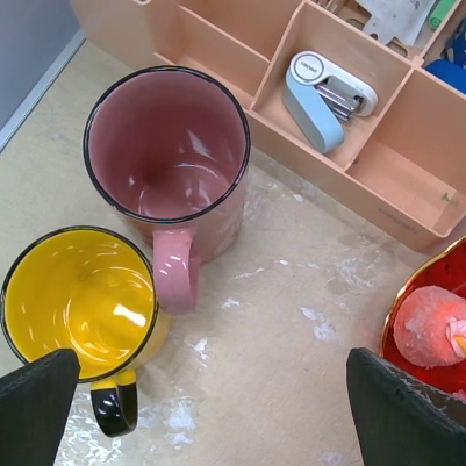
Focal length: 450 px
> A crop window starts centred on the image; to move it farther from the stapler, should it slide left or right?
Left
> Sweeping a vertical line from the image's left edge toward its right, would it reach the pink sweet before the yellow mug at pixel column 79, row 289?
No
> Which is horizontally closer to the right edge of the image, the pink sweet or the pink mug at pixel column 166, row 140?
The pink sweet
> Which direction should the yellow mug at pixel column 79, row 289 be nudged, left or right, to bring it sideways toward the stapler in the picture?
Right
